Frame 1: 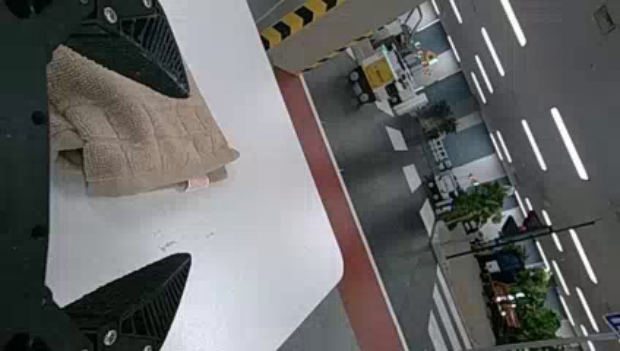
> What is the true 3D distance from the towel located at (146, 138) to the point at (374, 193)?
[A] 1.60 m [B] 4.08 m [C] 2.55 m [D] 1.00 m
B
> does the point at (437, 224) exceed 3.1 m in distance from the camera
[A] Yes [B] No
A
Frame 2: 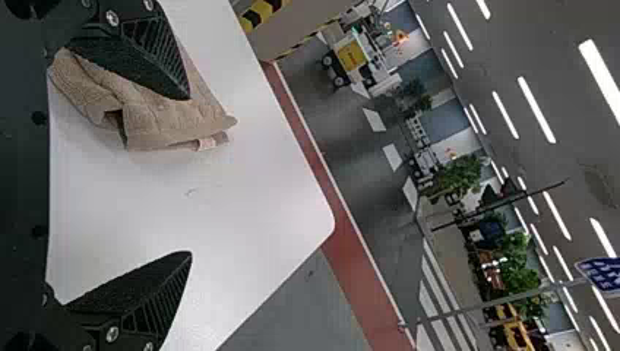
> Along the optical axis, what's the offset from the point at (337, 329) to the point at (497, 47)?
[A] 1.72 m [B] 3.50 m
B
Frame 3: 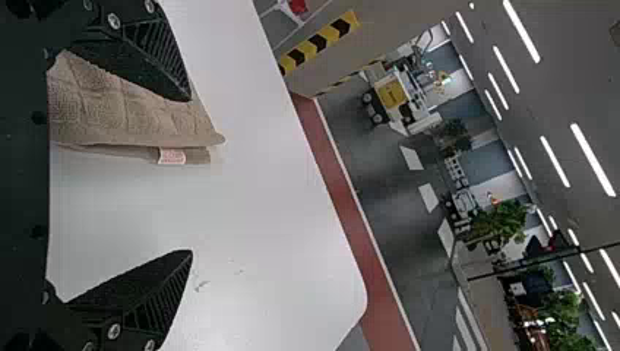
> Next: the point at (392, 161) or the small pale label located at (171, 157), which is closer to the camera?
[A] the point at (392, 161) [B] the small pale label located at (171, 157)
B
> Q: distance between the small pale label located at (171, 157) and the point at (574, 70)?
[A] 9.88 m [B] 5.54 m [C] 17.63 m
B
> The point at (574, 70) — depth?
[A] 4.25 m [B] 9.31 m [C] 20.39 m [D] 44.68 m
A
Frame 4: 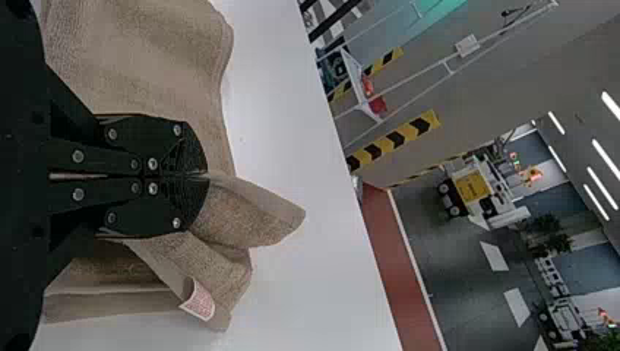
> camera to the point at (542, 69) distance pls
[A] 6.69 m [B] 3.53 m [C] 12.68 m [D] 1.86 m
D
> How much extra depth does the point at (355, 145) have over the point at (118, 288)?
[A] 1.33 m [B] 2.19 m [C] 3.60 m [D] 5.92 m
B
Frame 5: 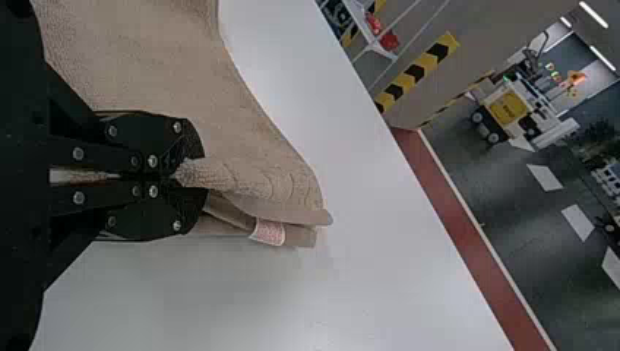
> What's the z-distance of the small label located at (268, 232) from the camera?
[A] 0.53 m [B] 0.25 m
B
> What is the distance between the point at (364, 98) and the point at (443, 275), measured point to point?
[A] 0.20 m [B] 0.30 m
B
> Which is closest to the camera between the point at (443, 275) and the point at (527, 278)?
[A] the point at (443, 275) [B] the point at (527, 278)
A
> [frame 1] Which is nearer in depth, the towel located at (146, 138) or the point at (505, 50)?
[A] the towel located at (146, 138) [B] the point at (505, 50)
A
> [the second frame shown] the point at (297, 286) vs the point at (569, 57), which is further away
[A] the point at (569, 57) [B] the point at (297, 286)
A
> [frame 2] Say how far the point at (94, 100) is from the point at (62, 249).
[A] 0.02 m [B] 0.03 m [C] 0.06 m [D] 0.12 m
D
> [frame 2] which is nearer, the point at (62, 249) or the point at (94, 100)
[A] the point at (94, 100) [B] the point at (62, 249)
B
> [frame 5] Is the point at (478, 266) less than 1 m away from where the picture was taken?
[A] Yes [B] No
B
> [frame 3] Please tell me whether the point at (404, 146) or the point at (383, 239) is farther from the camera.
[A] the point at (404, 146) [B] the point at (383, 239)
A
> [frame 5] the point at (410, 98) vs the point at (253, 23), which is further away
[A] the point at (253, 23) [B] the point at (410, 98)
B
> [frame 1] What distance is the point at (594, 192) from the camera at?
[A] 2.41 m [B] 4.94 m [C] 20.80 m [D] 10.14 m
B
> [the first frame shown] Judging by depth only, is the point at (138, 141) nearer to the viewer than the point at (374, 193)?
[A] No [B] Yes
B
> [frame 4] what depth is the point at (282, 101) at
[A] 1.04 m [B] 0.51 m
B
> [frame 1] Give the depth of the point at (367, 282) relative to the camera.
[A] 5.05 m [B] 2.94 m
B
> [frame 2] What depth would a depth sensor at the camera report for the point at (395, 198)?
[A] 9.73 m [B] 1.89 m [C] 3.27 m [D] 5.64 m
D
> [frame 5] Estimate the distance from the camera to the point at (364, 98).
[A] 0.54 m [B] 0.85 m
A
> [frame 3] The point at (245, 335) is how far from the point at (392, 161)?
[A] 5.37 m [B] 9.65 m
A
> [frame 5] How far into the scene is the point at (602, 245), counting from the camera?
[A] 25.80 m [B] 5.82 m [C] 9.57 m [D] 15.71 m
B
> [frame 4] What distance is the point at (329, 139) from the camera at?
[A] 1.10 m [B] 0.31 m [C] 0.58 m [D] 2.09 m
C
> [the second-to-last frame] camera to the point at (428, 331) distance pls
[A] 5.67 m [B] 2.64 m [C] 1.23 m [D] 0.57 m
B
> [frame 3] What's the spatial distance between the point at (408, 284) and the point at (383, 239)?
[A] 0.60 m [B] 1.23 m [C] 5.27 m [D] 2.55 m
A
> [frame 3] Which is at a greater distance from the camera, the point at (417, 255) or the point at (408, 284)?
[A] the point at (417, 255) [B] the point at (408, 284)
A
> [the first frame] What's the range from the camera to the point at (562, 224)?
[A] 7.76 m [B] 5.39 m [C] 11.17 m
A
